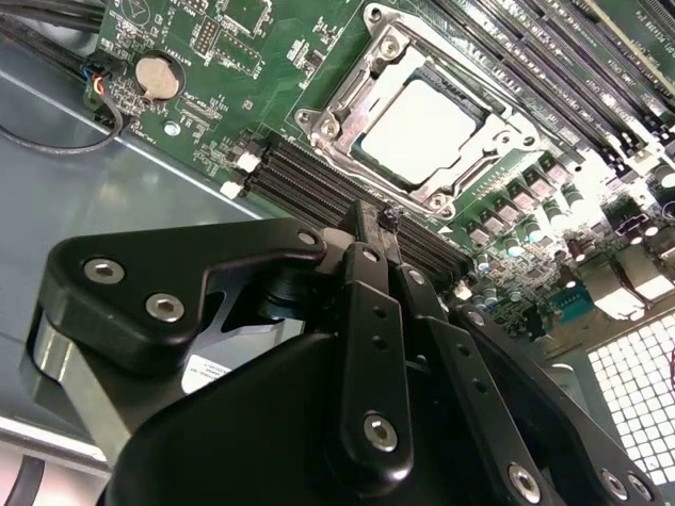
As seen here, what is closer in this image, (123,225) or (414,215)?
(123,225)

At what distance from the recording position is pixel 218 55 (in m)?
0.189

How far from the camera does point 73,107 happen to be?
0.209m

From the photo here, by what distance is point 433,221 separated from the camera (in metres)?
0.241

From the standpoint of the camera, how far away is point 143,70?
7.52 inches

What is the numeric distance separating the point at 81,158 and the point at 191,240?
0.146 meters

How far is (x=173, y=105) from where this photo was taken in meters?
0.208

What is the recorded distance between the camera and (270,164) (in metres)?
0.222

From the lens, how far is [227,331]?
99 mm

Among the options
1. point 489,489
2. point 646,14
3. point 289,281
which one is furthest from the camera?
point 646,14

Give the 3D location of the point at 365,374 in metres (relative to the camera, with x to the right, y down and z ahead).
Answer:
(0.005, 0.021, 0.073)

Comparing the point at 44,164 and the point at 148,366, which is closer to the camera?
the point at 148,366

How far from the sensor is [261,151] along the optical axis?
20.4cm

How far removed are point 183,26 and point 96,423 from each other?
6.82 inches

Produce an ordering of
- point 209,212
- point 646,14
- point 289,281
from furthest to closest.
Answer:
point 209,212 → point 646,14 → point 289,281

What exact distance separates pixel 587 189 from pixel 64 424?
246 mm

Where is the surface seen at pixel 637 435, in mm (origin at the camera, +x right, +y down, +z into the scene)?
(149, 91, 209)

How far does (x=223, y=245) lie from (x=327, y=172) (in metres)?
0.137

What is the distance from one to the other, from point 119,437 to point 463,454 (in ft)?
0.178

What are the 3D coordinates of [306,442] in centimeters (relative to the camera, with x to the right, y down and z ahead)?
(-0.5, 2.9, 6.4)

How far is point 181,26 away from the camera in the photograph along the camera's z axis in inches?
7.17

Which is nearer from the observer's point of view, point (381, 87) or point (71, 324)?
point (71, 324)

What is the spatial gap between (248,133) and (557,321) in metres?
0.226
